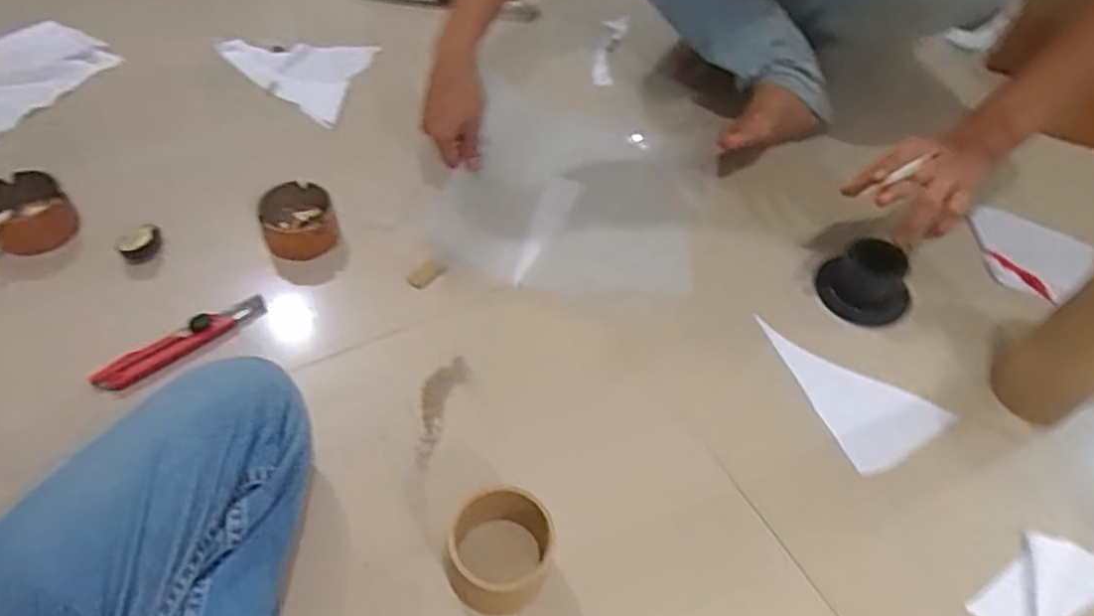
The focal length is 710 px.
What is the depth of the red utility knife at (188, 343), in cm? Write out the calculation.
Edges: (93, 387), (262, 296)
Real span across the view ~ 18.9 cm
Span in pixels = sqrt((262 - 93)**2 + (387 - 296)**2) = 192 px
Distance from the camera = focal length * real span / span in pixels = 710 * 18.9 / 192 = 69.9 cm
